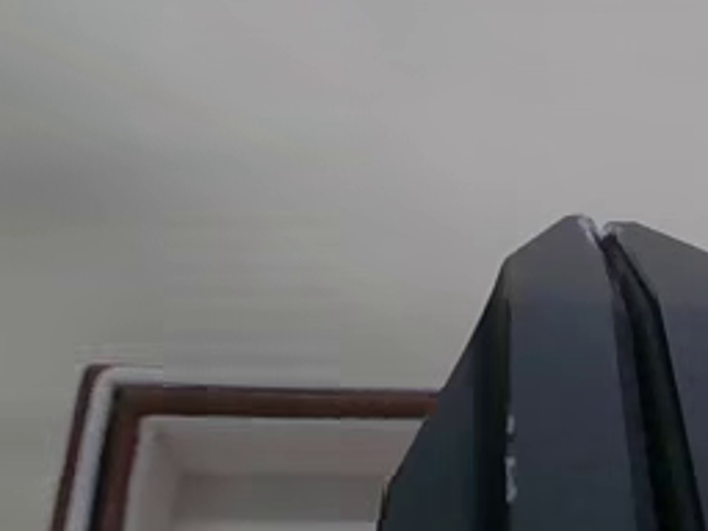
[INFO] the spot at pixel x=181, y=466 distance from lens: 7.2 inches.
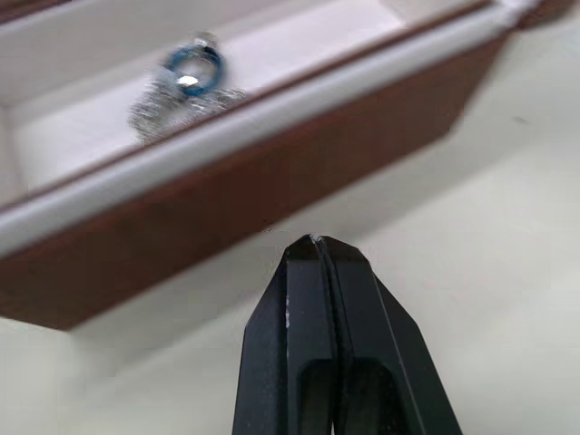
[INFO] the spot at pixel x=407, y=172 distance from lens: 5.7 inches.
